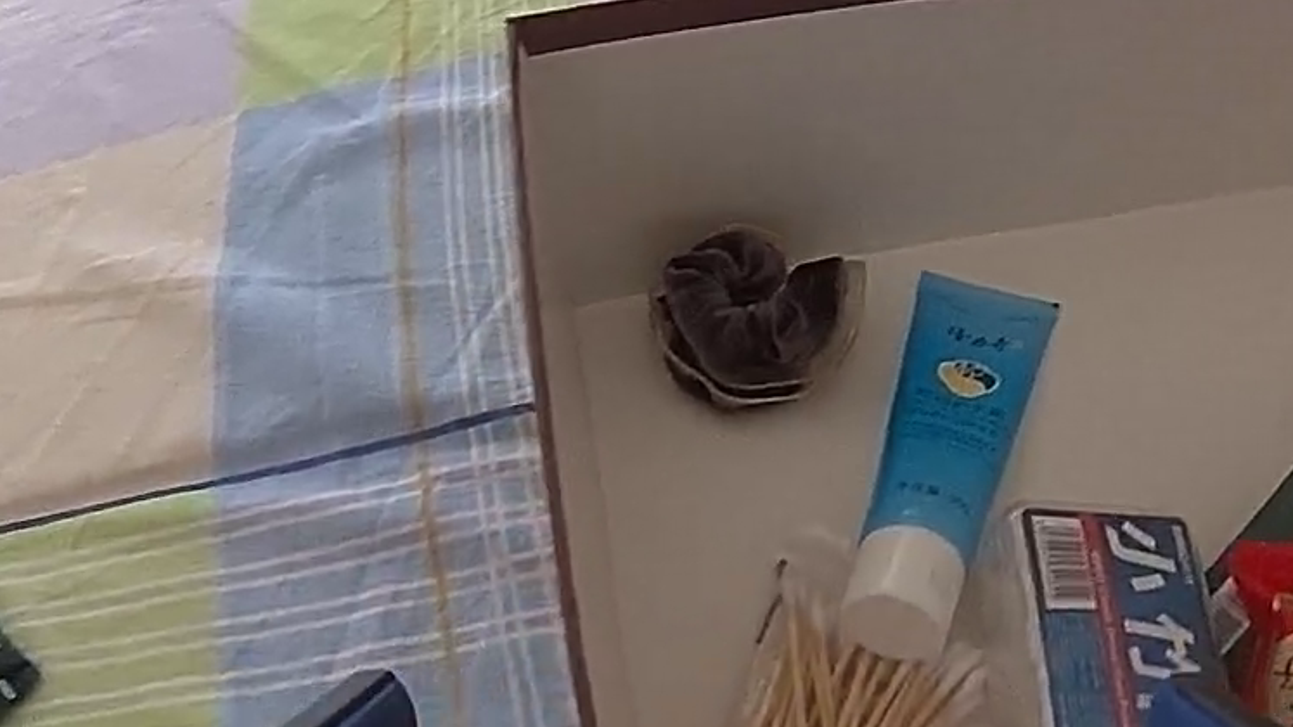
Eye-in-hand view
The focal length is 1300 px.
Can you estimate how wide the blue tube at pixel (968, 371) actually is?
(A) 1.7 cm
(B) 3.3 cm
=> B
